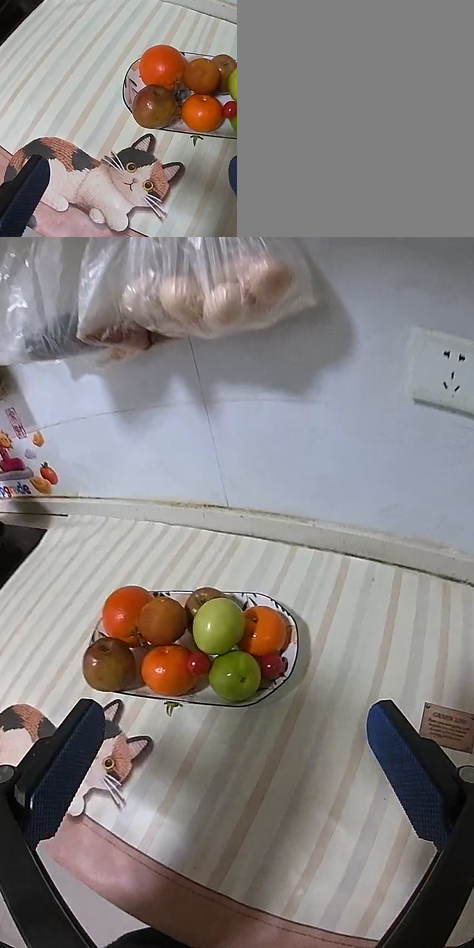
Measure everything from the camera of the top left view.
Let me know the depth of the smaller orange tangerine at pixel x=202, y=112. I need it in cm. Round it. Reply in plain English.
The smaller orange tangerine at pixel x=202, y=112 sits 33 cm from the camera.

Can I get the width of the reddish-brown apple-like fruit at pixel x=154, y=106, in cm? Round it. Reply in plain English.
The real-world width of the reddish-brown apple-like fruit at pixel x=154, y=106 is close to 7 cm.

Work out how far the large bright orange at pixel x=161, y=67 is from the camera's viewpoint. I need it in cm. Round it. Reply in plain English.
From the lens, the large bright orange at pixel x=161, y=67 is about 35 cm away.

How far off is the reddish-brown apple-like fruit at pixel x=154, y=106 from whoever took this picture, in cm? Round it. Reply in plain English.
The range from the camera to the reddish-brown apple-like fruit at pixel x=154, y=106 is 32 cm.

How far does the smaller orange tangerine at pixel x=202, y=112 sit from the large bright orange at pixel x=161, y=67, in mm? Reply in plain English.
From the large bright orange at pixel x=161, y=67 to the smaller orange tangerine at pixel x=202, y=112 it is 89 mm.

